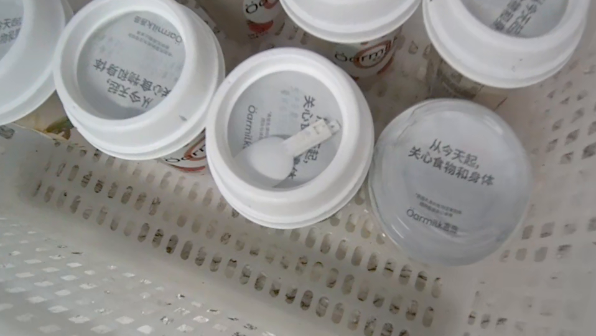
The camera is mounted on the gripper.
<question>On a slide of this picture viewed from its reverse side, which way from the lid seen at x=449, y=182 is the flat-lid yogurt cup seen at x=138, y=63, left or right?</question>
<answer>right</answer>
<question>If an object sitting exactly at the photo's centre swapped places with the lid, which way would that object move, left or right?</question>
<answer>right</answer>
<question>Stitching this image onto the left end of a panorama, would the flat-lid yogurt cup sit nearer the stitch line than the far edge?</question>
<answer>no</answer>
